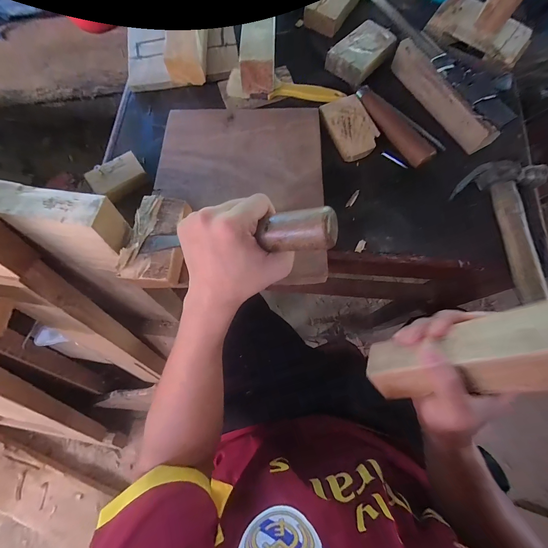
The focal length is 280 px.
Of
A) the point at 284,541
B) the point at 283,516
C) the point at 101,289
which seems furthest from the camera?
the point at 101,289

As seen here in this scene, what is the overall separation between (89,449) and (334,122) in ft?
3.95

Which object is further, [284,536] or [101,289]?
[101,289]

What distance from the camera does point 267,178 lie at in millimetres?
374

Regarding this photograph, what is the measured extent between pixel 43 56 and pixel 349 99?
88.2cm

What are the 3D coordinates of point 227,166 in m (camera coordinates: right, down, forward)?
(-0.063, -0.145, 0.382)

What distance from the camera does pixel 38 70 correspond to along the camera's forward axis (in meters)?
0.78

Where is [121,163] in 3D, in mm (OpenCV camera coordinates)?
(-210, -152, 386)

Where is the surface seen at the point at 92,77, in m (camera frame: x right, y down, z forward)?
(-0.522, -0.567, 0.810)

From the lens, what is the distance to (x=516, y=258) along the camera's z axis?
13.66 inches

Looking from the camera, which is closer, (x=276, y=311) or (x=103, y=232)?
(x=103, y=232)

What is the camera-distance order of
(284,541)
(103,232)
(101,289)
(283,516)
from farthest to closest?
(101,289)
(103,232)
(283,516)
(284,541)

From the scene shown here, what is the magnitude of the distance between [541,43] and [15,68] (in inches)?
60.66

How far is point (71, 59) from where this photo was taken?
2.514 ft

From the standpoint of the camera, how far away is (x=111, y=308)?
1.487 ft

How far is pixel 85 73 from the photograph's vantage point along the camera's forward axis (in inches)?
31.46

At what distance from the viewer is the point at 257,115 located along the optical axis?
1.305 feet

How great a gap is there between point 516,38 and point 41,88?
1124 millimetres

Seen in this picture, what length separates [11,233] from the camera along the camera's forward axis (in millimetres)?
293

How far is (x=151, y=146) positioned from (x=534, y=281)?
1.756ft

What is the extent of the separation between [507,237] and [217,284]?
36.7 centimetres

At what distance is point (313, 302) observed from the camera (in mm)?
1040

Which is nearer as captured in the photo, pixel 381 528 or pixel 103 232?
pixel 381 528
